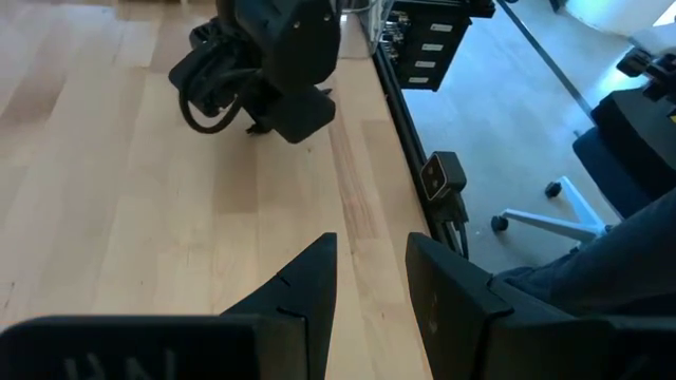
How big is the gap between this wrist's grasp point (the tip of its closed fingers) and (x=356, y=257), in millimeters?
255

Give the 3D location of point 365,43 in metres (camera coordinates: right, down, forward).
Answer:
(0.042, -0.255, 0.582)

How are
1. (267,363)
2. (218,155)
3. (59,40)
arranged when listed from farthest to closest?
1. (59,40)
2. (218,155)
3. (267,363)

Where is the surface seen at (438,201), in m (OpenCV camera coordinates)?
(0.111, 0.009, 0.388)

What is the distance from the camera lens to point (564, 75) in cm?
205.7

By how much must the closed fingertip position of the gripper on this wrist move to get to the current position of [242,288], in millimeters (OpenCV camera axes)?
(-103, 71, 213)

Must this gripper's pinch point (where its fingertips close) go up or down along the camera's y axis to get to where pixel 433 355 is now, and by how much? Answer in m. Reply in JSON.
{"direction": "down", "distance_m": 0.020}

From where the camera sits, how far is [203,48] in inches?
11.59

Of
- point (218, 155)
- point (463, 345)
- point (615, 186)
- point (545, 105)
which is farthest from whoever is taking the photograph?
point (545, 105)

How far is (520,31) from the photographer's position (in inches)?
91.39

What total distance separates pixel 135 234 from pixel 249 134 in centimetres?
17.4

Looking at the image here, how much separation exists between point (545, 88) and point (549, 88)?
29 mm

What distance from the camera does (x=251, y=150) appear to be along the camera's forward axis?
418 millimetres

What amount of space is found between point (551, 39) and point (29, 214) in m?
2.825

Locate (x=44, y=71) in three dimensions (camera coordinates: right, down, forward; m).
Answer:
(-0.385, -0.159, 0.440)

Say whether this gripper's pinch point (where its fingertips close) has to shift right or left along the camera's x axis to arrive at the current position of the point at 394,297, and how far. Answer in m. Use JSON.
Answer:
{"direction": "right", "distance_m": 0.043}

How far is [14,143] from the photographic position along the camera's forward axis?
0.373 metres

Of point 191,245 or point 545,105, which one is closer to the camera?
point 191,245

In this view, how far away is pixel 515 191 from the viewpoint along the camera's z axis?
1464 millimetres

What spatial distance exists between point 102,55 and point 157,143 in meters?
0.190

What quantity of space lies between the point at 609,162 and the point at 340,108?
843 mm

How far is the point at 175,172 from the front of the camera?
0.383 metres

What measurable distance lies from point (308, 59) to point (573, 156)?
1.812 metres

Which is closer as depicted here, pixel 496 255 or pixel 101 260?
pixel 101 260

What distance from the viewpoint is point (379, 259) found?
36.3cm

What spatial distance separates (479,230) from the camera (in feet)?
4.338

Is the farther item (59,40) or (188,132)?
(59,40)
